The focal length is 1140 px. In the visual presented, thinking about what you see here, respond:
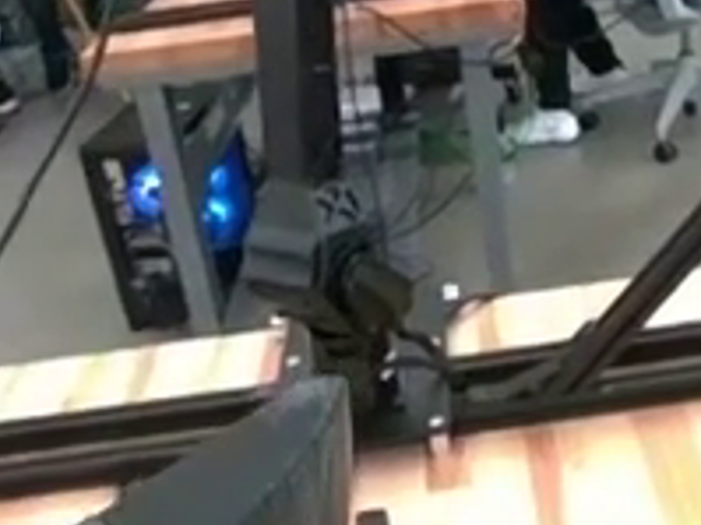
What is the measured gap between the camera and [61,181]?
151.81 inches

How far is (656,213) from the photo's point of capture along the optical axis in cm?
291.3

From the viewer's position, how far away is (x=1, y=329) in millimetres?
3026

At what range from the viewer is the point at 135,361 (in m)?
0.966

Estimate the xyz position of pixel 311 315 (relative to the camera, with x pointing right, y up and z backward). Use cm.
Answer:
(-2.2, -3.3, -73.4)

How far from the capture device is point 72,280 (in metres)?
3.214

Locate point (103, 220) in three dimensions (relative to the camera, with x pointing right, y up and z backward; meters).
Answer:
(-0.571, 0.102, -2.785)

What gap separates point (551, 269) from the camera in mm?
2729

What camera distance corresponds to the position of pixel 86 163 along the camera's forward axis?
2743mm

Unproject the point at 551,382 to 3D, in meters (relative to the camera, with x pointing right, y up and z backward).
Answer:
(0.139, -0.082, -0.775)

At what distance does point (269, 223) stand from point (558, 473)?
242mm

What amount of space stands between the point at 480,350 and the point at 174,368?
253 millimetres

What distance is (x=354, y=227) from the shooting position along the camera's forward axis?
722 mm

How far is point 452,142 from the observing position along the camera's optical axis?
3370mm

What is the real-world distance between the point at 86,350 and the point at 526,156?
54.33 inches
